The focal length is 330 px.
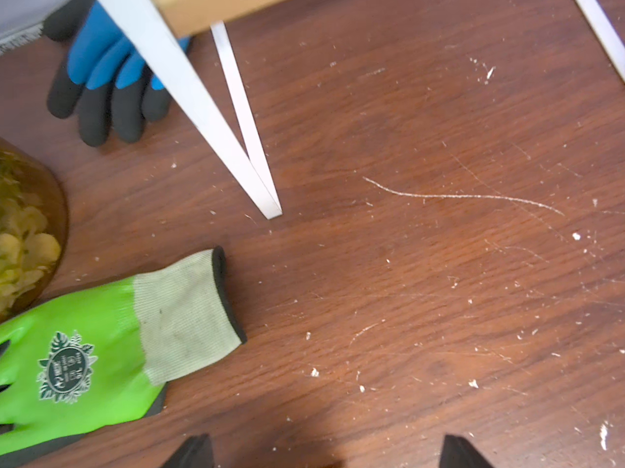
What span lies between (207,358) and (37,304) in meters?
0.15

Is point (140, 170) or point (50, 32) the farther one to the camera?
point (50, 32)

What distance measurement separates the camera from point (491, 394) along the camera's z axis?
20.9 cm

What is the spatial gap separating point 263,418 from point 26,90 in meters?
0.34

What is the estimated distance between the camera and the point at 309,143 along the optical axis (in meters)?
0.27

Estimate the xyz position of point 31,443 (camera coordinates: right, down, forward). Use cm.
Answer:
(-18.7, 13.0, 21.7)

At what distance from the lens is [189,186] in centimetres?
26.8

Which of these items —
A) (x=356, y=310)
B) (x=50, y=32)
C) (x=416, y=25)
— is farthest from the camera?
(x=50, y=32)

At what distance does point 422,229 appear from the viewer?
0.785 ft

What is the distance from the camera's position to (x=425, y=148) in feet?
0.83

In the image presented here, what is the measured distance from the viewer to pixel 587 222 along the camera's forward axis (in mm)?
229

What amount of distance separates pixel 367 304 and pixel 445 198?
9.3 cm

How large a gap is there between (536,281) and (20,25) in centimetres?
50.0

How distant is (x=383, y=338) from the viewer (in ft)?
0.73

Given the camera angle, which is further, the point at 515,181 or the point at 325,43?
the point at 325,43

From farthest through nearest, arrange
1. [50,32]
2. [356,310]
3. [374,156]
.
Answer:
1. [50,32]
2. [374,156]
3. [356,310]

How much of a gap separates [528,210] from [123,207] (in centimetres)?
30.8

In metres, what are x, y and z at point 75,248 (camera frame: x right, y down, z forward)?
(-0.187, 0.011, 0.266)

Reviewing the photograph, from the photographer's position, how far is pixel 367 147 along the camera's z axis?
10.21 inches

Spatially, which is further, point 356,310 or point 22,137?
point 22,137

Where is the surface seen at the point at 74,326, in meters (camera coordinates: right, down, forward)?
(-0.167, 0.061, 0.234)

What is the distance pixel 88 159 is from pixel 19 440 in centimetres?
19.8

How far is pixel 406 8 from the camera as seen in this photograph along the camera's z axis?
286mm
